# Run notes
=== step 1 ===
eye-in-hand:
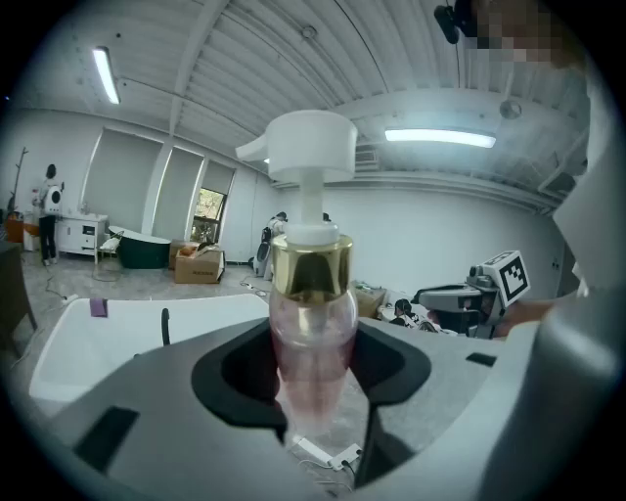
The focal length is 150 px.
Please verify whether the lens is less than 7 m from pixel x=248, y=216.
Yes.
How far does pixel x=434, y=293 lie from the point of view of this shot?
About 0.19 m.
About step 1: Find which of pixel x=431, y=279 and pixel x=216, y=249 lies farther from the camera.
Pixel x=216, y=249.
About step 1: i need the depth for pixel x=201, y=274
About 2.30 m.
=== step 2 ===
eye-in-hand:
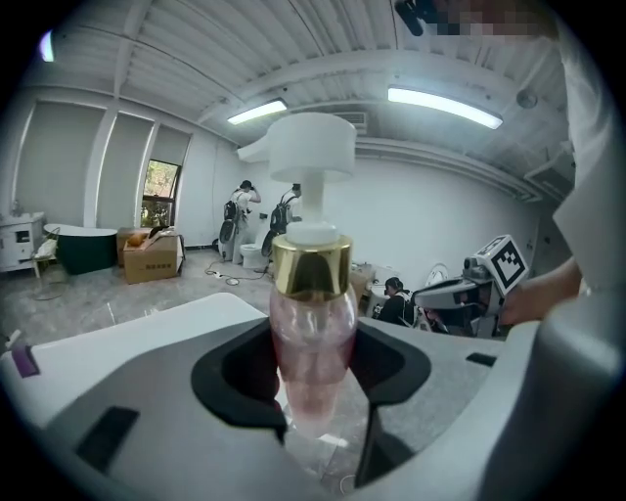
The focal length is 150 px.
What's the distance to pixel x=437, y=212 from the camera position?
About 2.05 m.
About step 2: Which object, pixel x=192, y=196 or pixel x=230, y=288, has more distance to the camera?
Pixel x=192, y=196.
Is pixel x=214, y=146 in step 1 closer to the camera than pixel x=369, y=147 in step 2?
No.
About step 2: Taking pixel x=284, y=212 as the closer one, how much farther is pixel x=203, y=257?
About 0.50 m.
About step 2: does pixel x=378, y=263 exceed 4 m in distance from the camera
No.
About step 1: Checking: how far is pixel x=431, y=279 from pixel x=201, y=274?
About 4.06 m.
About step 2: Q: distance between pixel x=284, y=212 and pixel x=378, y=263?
About 1.84 m.
